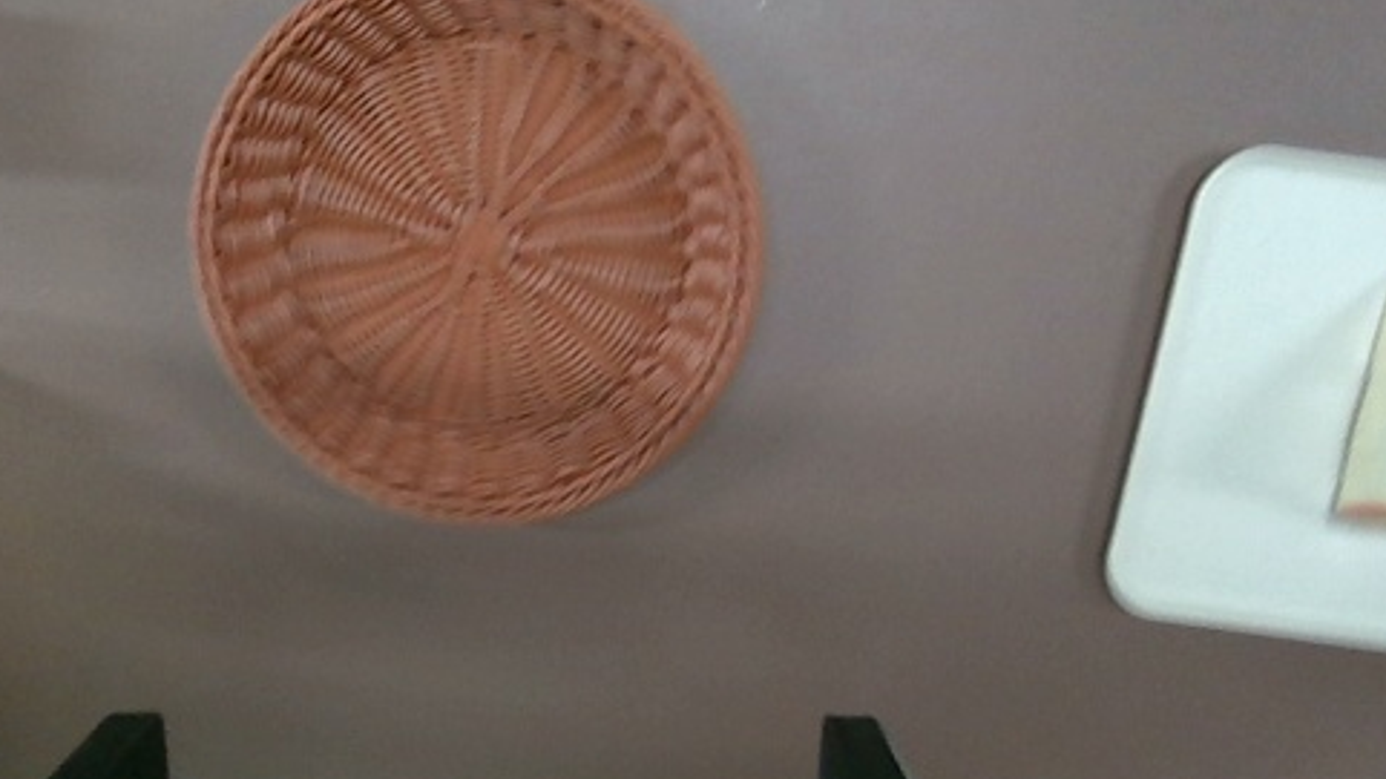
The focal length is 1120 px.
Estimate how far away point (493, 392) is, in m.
0.627
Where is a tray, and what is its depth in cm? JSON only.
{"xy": [1255, 421], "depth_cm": 61.8}
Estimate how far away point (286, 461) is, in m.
0.657
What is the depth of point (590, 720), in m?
0.682
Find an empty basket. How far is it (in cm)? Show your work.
Location: (478, 234)
Edges: (191, 235), (760, 235)
Span in pixels = 760 - 191 = 569 px
Real span: about 29.1 cm
Distance from the camera = focal length * real span / span in pixels = 1120 * 29.1 / 569 = 57.3 cm
